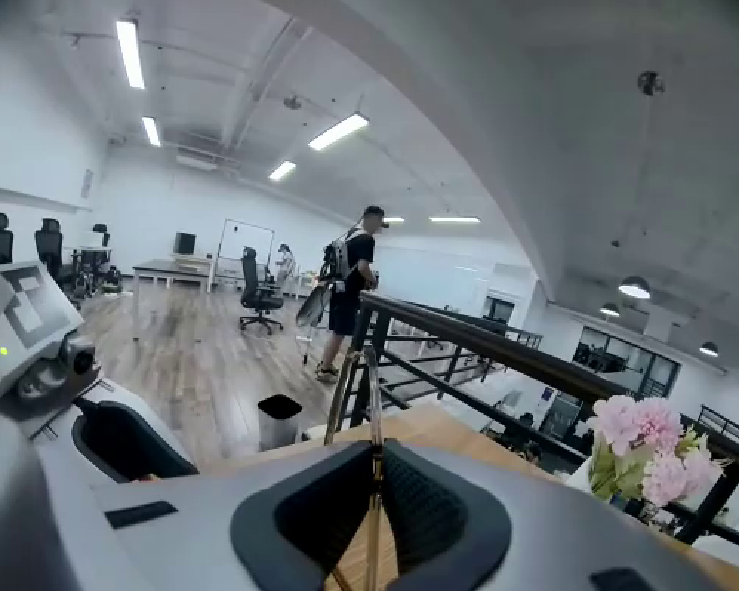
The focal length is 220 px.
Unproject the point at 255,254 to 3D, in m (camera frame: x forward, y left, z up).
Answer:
(3.059, 1.631, 0.625)

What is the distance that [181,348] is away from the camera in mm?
1861

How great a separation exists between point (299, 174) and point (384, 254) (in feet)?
9.40

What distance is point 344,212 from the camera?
6110 mm

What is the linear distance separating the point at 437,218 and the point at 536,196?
2752 millimetres

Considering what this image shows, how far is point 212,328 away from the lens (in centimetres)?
259.5

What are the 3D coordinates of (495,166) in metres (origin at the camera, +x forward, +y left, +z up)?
(1.472, -0.929, 1.008)

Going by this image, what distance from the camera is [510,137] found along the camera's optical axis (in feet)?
4.77

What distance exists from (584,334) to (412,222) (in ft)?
17.25

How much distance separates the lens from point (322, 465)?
71mm

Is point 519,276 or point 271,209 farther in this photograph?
point 271,209

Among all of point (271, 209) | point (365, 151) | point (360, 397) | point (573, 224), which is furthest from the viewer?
point (271, 209)

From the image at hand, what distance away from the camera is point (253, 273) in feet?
9.84

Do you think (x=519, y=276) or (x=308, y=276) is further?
(x=308, y=276)

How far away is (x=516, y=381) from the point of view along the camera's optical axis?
3473 mm

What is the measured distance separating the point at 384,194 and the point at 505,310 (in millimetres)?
3988

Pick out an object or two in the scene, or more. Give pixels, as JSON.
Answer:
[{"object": "person", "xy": [350, 288]}]

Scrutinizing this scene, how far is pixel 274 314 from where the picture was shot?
3990 mm
